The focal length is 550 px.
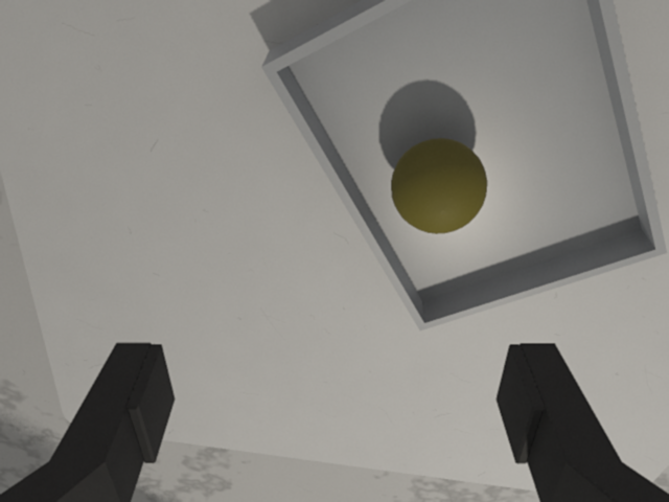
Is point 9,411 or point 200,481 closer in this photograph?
point 9,411

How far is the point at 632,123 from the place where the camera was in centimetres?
21.1

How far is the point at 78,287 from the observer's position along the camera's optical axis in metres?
0.308

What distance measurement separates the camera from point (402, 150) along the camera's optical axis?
0.242 metres

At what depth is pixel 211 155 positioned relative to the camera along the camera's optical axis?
0.252m

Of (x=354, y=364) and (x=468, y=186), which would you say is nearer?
(x=468, y=186)

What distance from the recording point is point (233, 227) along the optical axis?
0.276 m

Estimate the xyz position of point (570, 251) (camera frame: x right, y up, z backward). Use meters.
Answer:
(0.117, 0.000, -0.270)

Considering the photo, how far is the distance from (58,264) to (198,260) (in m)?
0.079

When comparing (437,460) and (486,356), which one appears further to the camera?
(437,460)

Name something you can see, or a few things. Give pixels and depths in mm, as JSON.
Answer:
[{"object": "ball", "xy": [439, 185], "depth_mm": 209}, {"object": "tray", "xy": [504, 106], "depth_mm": 227}]

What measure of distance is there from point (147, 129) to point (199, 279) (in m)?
0.089

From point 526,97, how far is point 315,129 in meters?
0.088

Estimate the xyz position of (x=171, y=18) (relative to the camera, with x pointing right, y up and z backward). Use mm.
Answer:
(-64, 92, -216)

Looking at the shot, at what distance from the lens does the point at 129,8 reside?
21.5 centimetres

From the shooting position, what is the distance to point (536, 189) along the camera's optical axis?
0.820 ft

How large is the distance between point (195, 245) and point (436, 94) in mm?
143

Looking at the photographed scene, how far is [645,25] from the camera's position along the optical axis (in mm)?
208
